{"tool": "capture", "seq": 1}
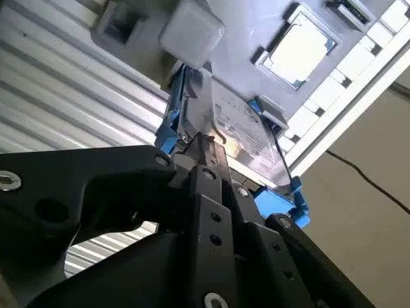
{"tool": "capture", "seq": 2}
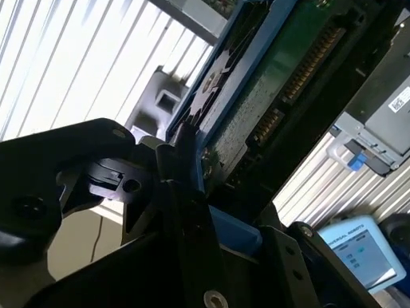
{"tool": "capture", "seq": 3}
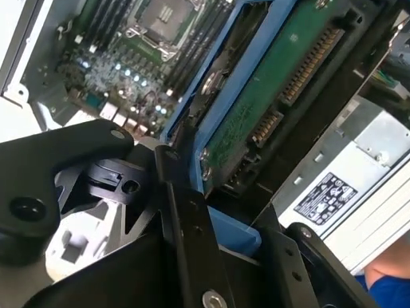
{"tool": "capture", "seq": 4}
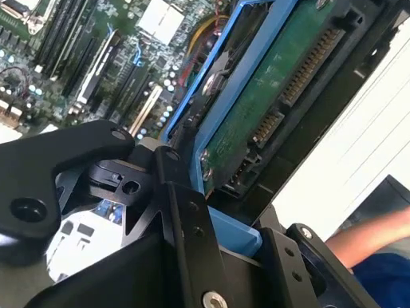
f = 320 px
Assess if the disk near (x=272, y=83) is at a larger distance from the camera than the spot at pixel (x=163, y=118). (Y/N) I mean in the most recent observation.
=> N
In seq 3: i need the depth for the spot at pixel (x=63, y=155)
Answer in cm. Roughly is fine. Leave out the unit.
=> 9
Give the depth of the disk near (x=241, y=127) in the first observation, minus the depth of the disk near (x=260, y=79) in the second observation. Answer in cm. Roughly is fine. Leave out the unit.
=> 13
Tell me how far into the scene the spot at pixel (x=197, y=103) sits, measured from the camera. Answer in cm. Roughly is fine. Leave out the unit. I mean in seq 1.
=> 24
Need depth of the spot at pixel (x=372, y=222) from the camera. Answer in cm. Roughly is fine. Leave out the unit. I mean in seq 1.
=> 154
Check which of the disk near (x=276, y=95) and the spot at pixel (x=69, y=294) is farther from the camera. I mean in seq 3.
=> disk near (x=276, y=95)
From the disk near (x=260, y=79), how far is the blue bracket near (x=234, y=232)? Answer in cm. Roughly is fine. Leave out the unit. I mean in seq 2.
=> 6
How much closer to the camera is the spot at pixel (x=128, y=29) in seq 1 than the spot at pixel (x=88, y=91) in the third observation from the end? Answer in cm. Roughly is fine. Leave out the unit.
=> 18
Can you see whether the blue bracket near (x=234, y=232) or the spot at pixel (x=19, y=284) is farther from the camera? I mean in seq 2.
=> blue bracket near (x=234, y=232)
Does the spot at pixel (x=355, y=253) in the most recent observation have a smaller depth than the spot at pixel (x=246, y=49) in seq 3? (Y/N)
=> N
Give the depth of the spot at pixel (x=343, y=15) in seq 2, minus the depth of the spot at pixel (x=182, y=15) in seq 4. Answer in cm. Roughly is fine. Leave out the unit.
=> -30
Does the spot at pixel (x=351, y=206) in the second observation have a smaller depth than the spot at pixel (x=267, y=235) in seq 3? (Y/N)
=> N
